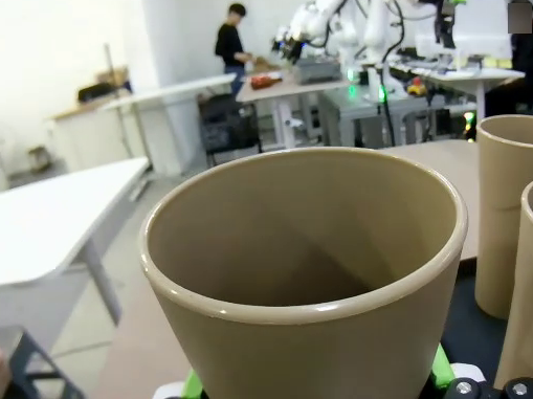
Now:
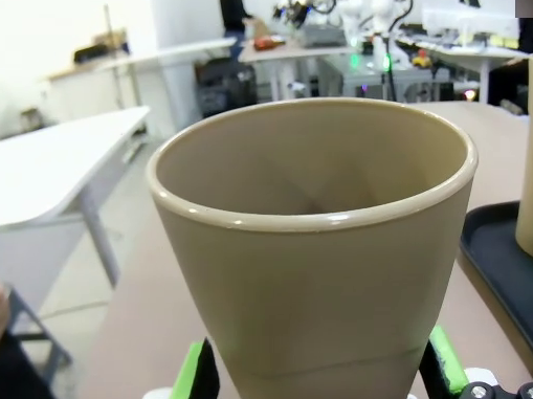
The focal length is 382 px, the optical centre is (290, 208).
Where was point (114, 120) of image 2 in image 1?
[113, 173]
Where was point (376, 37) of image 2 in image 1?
[370, 68]
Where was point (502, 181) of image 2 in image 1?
[472, 232]
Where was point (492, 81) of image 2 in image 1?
[488, 102]
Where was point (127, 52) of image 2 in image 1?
[129, 91]
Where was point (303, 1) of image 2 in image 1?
[296, 37]
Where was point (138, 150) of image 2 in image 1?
[145, 187]
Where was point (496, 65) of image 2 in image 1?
[493, 86]
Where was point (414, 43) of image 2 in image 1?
[409, 70]
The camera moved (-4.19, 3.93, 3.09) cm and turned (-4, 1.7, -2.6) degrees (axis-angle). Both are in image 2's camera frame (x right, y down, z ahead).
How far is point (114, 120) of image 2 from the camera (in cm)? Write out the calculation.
Match in image 1: (113, 173)
Lens distortion: too large to triangulate
Depth by eye ≈ 83.6 cm
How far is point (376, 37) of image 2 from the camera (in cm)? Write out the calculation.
Match in image 1: (370, 68)
Lens distortion: too large to triangulate
Depth by eye ≈ 186.0 cm
